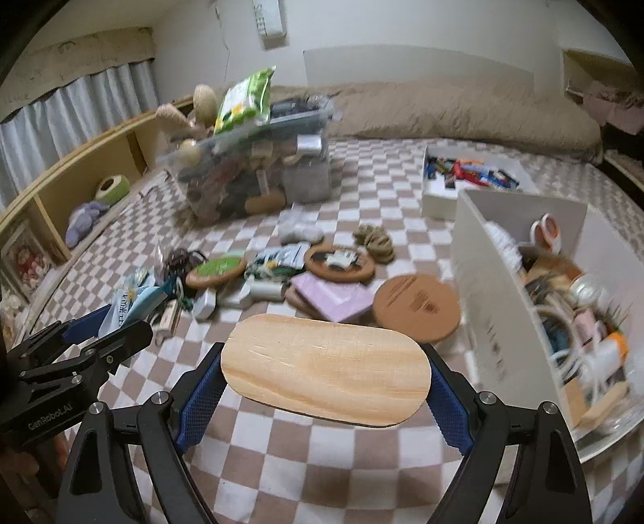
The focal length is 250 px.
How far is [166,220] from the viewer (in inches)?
23.09

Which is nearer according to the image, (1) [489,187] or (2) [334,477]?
(2) [334,477]

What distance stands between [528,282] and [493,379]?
0.437 feet

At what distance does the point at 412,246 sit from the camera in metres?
0.37

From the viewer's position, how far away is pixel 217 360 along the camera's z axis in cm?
9.5

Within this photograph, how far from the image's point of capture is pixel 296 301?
0.997 feet

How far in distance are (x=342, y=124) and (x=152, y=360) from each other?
902mm

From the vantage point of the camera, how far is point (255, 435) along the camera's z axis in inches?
7.58

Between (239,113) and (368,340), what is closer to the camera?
(368,340)

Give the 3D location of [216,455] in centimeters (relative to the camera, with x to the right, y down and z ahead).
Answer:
(-10.4, 18.4, 17.3)

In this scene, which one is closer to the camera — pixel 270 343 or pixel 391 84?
pixel 270 343

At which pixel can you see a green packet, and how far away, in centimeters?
(246, 100), 37.0 centimeters

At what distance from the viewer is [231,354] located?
96 mm

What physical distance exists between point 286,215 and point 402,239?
19.2cm

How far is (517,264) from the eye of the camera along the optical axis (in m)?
0.21

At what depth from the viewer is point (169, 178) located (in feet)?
2.71

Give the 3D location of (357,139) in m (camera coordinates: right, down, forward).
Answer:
(0.130, -0.452, 0.840)

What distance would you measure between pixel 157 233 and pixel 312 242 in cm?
43.0
